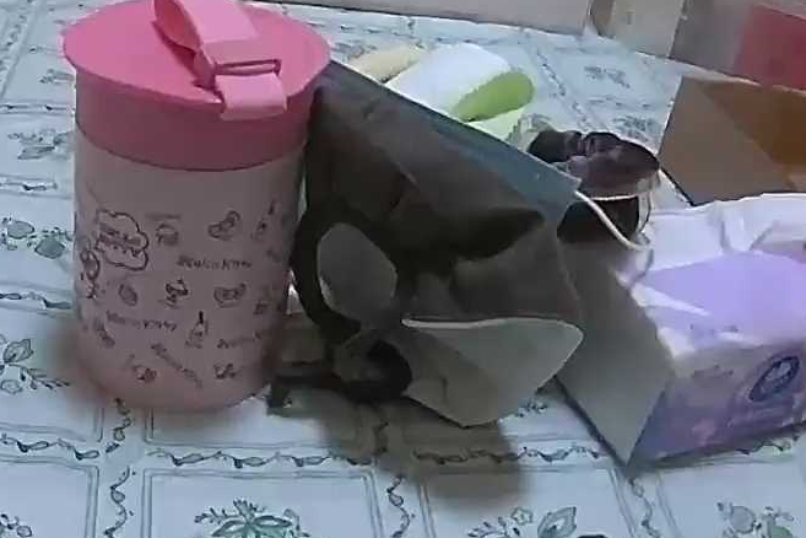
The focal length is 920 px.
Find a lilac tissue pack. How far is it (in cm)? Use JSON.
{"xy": [720, 333], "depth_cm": 31.6}
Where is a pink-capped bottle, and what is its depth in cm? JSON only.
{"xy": [195, 89], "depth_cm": 27.2}
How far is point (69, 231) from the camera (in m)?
0.422
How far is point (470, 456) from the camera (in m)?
0.344
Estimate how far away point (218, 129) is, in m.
0.277
